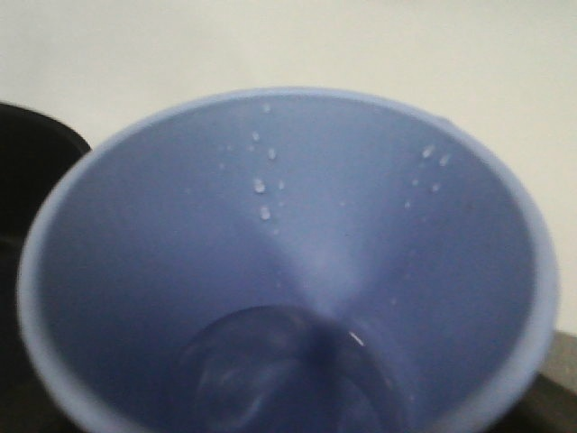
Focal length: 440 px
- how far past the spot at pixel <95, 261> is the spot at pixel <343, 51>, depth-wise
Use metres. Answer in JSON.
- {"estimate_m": 0.280}
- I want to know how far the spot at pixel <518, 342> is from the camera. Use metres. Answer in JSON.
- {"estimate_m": 0.078}
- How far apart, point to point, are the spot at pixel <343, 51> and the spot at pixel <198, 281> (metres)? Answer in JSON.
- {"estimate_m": 0.301}
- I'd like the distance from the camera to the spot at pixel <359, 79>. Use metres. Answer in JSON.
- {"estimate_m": 0.384}
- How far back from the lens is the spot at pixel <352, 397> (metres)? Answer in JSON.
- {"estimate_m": 0.120}
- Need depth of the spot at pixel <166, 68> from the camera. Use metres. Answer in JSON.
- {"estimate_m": 0.412}
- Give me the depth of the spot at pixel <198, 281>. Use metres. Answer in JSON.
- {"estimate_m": 0.128}
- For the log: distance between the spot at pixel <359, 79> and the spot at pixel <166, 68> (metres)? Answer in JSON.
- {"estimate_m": 0.178}
